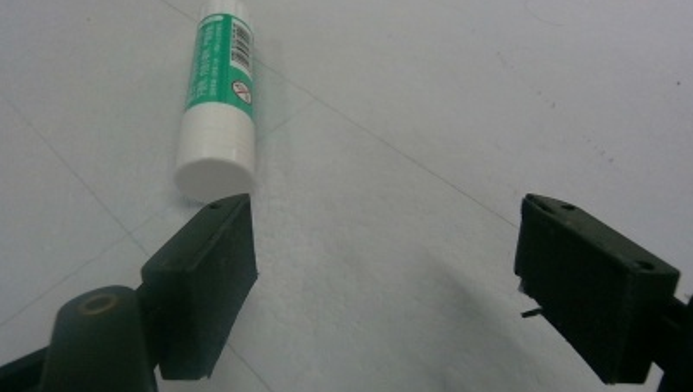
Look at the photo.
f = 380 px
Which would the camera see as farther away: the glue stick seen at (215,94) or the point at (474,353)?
the glue stick seen at (215,94)
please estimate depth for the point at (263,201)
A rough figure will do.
14 centimeters
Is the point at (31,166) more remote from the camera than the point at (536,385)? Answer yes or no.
yes
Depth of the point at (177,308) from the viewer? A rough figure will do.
6 centimeters
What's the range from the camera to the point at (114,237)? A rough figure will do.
13 centimeters
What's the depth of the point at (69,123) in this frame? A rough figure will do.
16 centimeters
